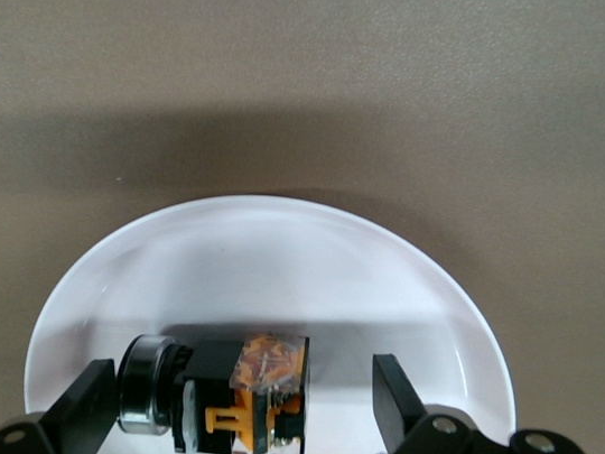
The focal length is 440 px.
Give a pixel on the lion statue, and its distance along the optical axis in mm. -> The camera can't see the lion statue from here.
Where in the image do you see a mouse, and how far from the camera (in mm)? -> No mouse in view, so I can't say.
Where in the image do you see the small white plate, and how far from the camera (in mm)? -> (x=249, y=261), 163 millimeters
